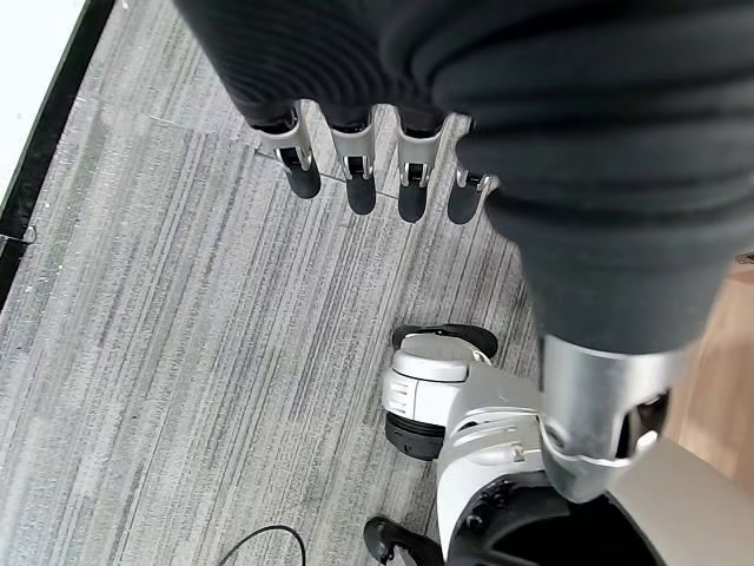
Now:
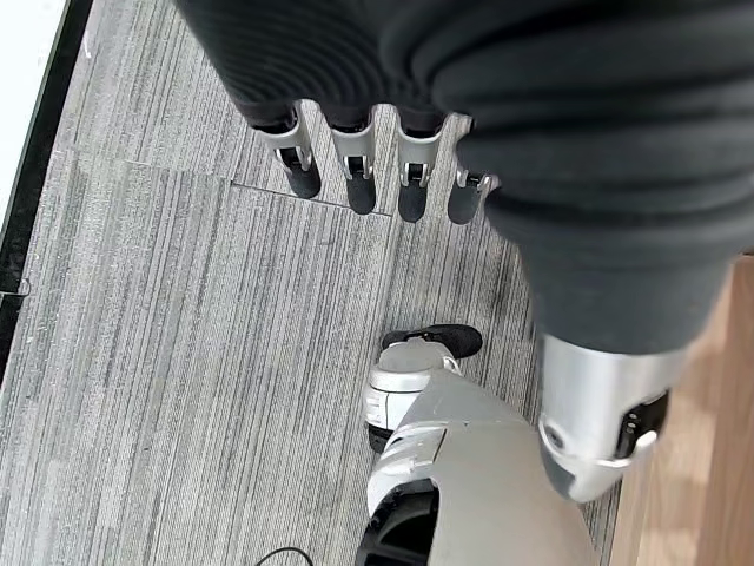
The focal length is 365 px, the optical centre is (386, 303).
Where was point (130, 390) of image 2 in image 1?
[125, 354]
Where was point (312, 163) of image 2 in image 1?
on the gripper
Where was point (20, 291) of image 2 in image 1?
[25, 238]
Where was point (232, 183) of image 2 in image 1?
[256, 152]
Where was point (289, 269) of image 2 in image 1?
[304, 247]
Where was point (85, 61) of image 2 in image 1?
[121, 11]
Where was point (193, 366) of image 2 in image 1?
[194, 336]
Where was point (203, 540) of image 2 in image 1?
[181, 521]
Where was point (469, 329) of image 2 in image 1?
[485, 332]
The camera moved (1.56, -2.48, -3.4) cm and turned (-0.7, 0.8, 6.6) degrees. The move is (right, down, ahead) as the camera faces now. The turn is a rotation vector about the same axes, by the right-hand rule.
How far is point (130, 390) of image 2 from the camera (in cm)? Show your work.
In image 1: (125, 354)
Lens distortion: small
With the camera's turn undone = (125, 354) rotated by (0.7, -0.8, -6.6) degrees = (125, 380)
Shift in y = 380 − 390 = -10 px
Pixels from centre = 380 − 303 = 77 px
Depth = (focal length × move down − pixels from centre × move ahead) ÷ shift = (365 × (-2.48) − 77 × (-3.4)) ÷ (-10) = (-905.2 − (-261.8)) ÷ (-10) = -643.4 ÷ (-10) = 64.3 cm
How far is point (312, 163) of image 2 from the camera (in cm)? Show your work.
In image 1: it moves with the camera, so can't triangulate
Depth ≈ 16.2 cm
